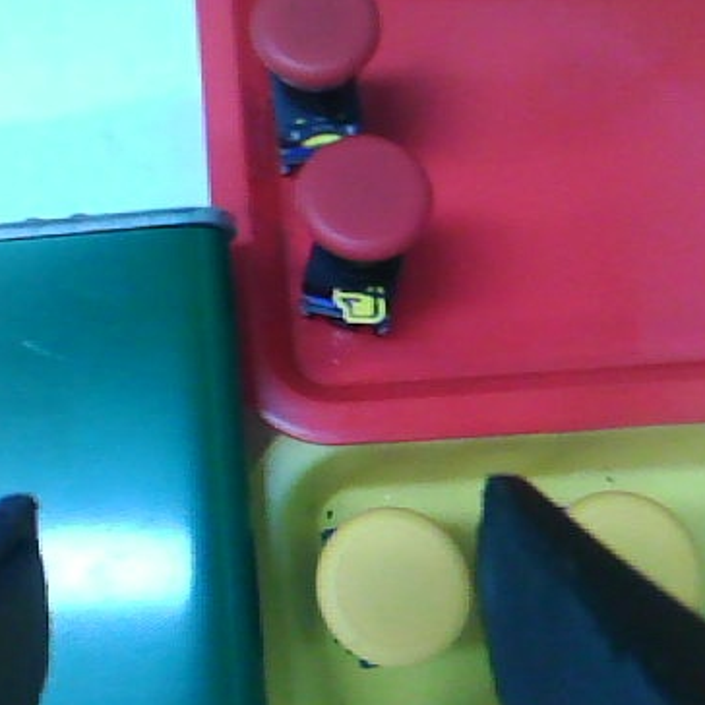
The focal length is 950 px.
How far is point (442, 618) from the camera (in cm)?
23.3
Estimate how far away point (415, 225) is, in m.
0.26
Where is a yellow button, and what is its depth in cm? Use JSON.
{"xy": [390, 578], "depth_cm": 23.6}
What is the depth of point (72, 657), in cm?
24.2
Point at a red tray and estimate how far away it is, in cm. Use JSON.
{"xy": [622, 68], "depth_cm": 35.5}
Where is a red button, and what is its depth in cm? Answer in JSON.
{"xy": [318, 16], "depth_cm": 28.2}
